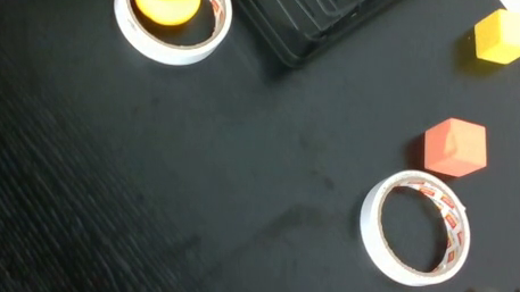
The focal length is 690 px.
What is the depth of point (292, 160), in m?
0.55
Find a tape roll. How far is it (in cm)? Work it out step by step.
Pixel: (415, 227)
Endpoints: (400, 171), (429, 284)
Apparent span = √((429 - 400)² + (284 - 171)²) = 117 px
Actual span ≈ 9.2 cm
Distance = focal length × actual span / apparent span = 690 × 9.2 / 117 = 54.3 cm
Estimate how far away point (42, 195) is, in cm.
47.1
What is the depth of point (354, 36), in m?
0.61
